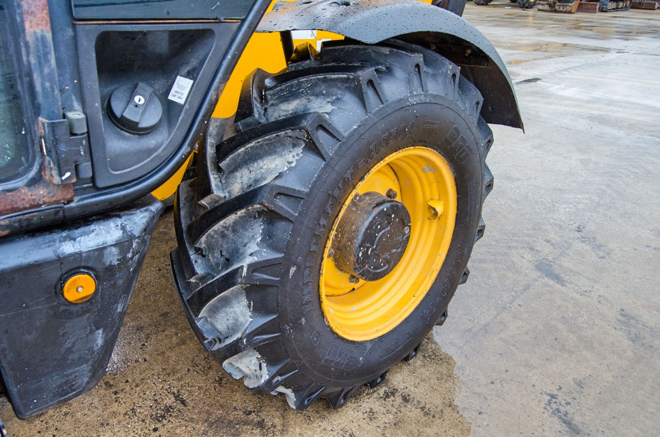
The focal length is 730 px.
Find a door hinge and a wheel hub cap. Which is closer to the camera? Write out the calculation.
Door hinge: pixel (66, 149), depth ≈ 160.1 cm
Wheel hub cap: pixel (371, 236), depth ≈ 222.3 cm
Comparison: 160.1 < 222.3
Closer: door hinge
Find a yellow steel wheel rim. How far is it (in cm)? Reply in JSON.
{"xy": [417, 259], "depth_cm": 260.3}
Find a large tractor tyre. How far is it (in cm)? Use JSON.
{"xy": [333, 217], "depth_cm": 204.1}
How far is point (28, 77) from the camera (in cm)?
155.9
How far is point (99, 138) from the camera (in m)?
1.65
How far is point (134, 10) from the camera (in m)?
1.64
